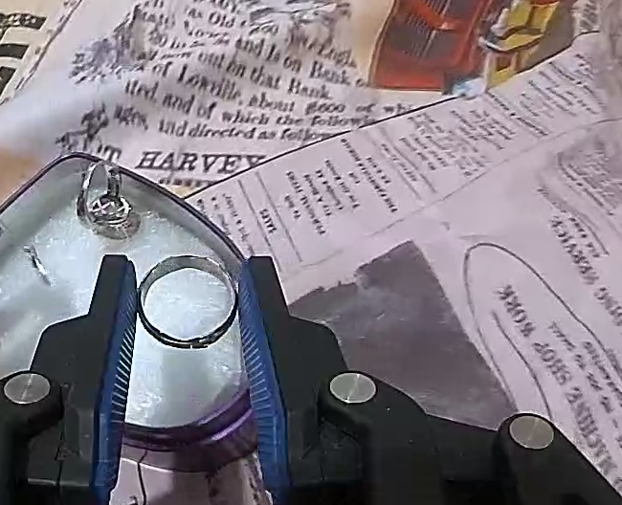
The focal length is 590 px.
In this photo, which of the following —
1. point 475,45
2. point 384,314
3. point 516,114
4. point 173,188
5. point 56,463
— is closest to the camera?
point 56,463

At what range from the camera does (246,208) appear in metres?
0.198

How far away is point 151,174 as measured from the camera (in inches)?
8.16

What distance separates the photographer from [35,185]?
0.550 ft

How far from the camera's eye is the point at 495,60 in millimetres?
258

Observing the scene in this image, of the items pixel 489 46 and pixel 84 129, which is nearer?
pixel 84 129

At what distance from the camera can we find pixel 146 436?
0.421 ft

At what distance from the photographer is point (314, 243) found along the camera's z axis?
189 mm

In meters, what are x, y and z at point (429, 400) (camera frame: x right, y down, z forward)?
(0.034, 0.041, 0.159)

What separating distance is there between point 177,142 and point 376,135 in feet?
0.249

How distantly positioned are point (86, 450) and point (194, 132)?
168 mm

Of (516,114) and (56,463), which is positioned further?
(516,114)

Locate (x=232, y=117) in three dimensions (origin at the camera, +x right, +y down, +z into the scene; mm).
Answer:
(-31, -54, 229)

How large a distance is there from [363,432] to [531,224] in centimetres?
13.0

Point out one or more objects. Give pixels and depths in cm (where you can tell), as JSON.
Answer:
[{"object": "newspaper-print cloth", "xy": [484, 265], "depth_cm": 18.0}, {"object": "silver ring", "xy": [188, 300]}]

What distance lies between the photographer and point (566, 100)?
235 millimetres

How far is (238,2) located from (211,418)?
191 mm

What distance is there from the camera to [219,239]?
15.7 cm
